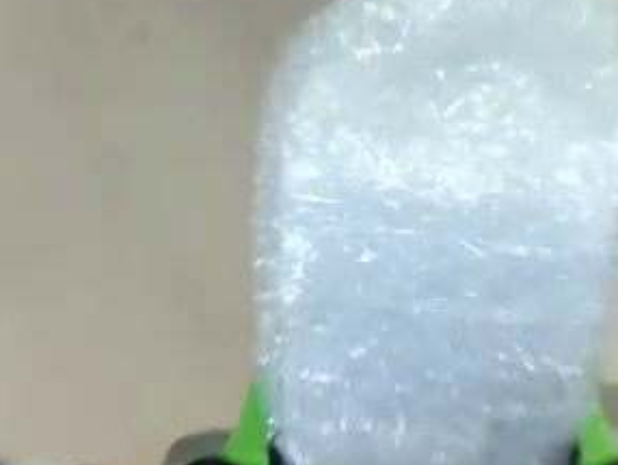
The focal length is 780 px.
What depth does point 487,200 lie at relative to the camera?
0.098 m

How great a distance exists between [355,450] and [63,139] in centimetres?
52.8

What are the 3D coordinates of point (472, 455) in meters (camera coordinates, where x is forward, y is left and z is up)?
(0.113, -0.024, -0.034)

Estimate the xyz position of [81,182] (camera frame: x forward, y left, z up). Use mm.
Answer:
(594, 178, 36)

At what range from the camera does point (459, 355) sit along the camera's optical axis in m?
0.107

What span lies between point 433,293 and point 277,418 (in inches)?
1.24

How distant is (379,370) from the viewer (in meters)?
0.110

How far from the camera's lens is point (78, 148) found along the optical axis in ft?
1.938

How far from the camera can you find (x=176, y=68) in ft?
1.836

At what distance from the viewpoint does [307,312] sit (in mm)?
108

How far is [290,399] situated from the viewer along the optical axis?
114 mm

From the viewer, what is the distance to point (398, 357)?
0.356 ft

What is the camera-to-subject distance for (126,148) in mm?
579

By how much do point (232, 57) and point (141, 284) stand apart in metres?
0.185

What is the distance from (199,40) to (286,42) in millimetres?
66

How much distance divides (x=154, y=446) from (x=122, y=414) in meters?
0.037

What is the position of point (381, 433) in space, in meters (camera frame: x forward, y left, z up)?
(0.113, -0.010, -0.030)

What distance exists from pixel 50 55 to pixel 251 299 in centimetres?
24.8
